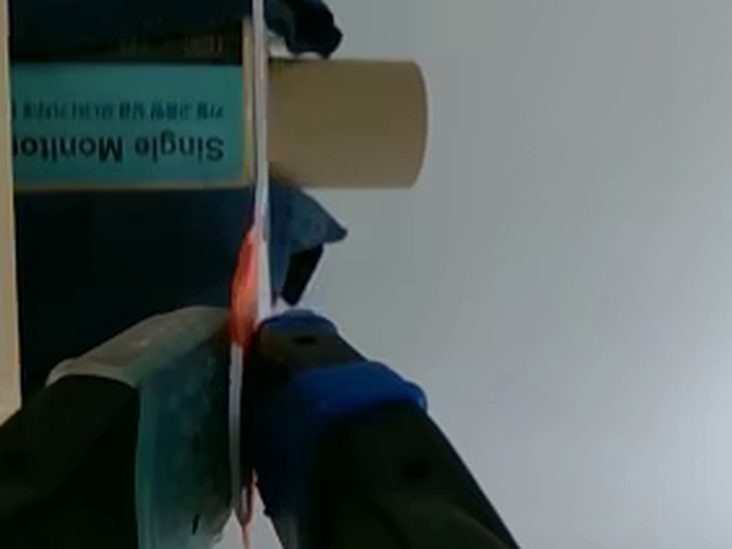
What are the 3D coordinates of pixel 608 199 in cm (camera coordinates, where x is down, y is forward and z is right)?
(-9.0, 123.8, 29.0)

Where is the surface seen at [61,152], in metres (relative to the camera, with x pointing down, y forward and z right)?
(-0.066, 0.555, -0.166)

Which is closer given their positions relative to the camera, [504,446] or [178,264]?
[178,264]

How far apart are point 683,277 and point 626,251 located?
0.303 ft

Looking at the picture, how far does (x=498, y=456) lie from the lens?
1701 mm

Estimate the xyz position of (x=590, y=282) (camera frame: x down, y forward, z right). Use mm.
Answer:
(11, 1354, 294)

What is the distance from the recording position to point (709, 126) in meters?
1.147

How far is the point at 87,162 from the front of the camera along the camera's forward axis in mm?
558

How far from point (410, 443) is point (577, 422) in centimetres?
156.0

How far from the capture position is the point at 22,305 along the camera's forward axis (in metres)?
0.540

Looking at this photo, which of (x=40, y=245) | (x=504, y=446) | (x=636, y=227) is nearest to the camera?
(x=40, y=245)

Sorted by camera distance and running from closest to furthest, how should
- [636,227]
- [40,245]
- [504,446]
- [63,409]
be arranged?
[63,409]
[40,245]
[636,227]
[504,446]

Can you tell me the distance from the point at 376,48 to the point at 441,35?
70mm

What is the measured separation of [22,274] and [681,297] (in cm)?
102.5

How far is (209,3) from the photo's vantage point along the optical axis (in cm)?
55.0

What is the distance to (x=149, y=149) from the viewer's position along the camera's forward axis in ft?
1.850

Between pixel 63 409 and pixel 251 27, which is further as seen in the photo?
pixel 251 27

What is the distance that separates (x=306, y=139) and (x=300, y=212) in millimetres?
46

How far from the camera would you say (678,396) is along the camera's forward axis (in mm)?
1537

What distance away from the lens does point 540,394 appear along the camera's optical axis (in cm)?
155.5

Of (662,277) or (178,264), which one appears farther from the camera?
(662,277)

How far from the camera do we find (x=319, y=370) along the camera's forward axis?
0.355 feet

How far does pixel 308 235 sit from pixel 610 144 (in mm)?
614
